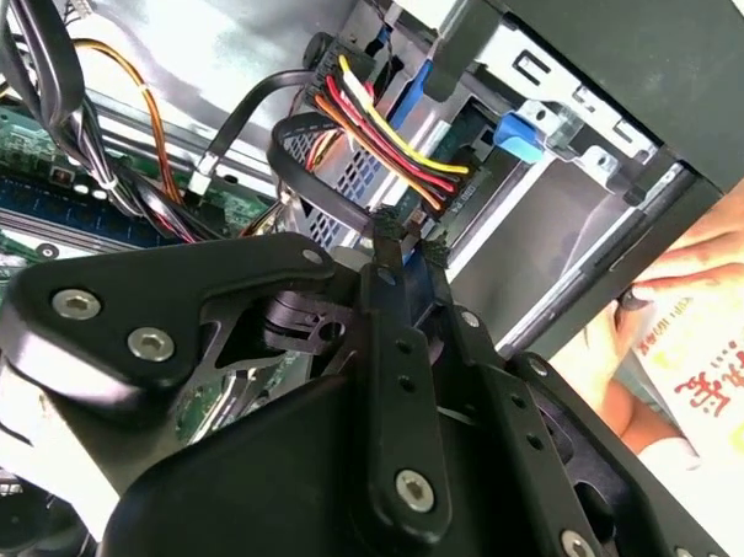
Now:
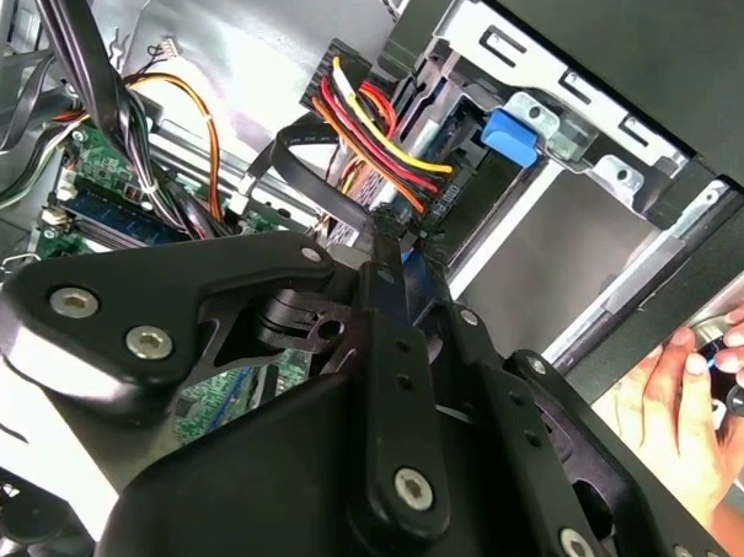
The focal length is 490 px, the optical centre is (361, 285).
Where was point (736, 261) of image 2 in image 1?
[682, 225]
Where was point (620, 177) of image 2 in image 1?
[600, 163]
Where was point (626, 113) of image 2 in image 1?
[620, 117]
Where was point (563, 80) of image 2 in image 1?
[576, 94]
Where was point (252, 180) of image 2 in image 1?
[215, 159]
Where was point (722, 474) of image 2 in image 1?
[616, 357]
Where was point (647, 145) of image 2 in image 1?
[631, 142]
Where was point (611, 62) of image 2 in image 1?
[618, 78]
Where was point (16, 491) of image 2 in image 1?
out of view
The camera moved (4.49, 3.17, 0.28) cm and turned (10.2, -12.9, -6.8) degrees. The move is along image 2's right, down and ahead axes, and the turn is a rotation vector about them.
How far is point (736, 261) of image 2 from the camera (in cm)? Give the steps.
Same point in image 1: (682, 225)
Lens distortion: small
With the camera's turn undone = (682, 225) rotated by (-10.2, 12.9, 6.8) degrees = (872, 363)
Shift in x = 872 - 736 = 136 px
Pixels from centre = 872 - 361 = 511 px
Depth = (focal length * move right - pixels from centre * move ahead) / shift = (490 * 4.49 - 511 * 0.28) / 136 = (2200.1 - 143.08) / 136 = 2057.02 / 136 = 15.1 cm
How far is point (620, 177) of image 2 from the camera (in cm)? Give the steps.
Same point in image 1: (600, 163)
Lens distortion: small
With the camera's turn undone = (600, 163) rotated by (-10.2, 12.9, 6.8) degrees = (758, 281)
Shift in x = 758 - 620 = 138 px
Pixels from centre = 758 - 361 = 397 px
Depth = (focal length * move right - pixels from centre * move ahead) / shift = (490 * 4.49 - 397 * 0.28) / 138 = (2200.1 - 111.16) / 138 = 2088.94 / 138 = 15.1 cm
